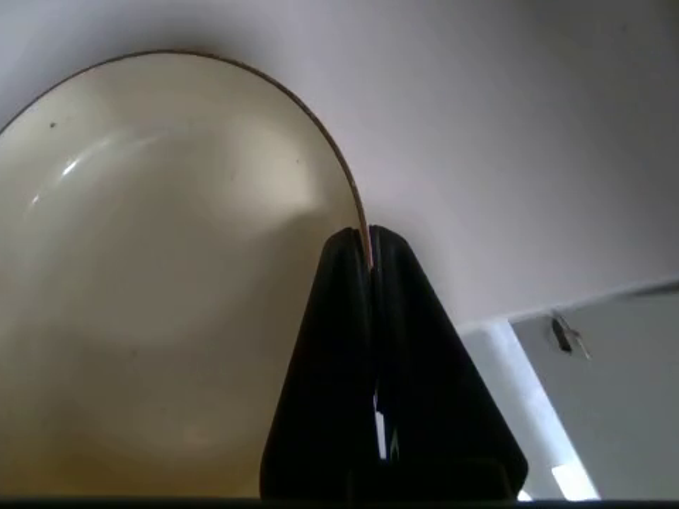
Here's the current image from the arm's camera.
> How far back from the lens is pixel <519, 412>, in cm? Number only.
53.9
> Estimate the distance between the camera and pixel <437, 174>. Report lengths in cm. Number only.
18.7
> What's the distance from my viewpoint to pixel <382, 28>, in cm? Number only.
19.8
> What's the distance to pixel <483, 300> from the camera position, in cm? Number only.
17.9
> Measure the straight-line distance from pixel <483, 300> to pixel <413, 54>. Report lengths in cm. Number only.
10.6
> What is the Euclidean distance between pixel <642, 259> and pixel <437, 174>, in cm? Number only.
8.3
